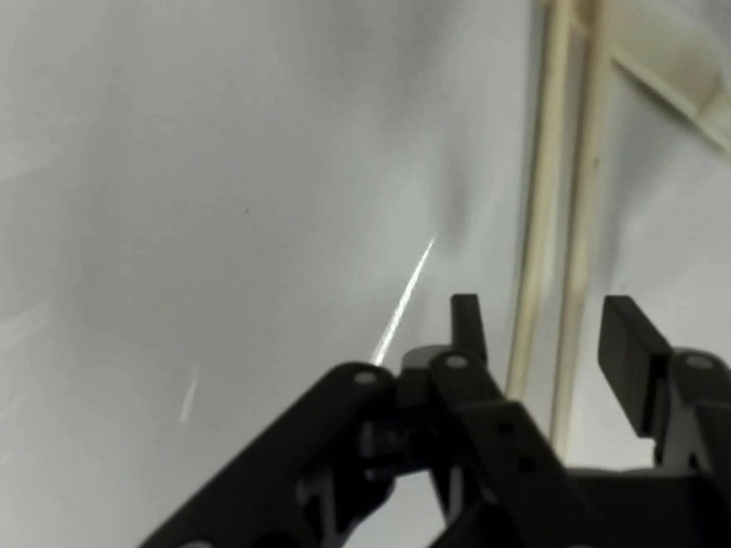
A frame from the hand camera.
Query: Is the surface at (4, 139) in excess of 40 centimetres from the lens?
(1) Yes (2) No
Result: (2)
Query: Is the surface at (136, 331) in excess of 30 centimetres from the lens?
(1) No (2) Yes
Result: (1)
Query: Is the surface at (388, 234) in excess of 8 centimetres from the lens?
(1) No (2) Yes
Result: (2)
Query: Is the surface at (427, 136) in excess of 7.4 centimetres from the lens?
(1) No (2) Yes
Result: (2)
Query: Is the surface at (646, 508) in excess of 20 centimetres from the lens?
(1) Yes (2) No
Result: (2)
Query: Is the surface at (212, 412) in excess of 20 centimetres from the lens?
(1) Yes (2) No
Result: (1)
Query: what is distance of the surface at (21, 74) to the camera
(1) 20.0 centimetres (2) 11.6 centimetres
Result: (1)
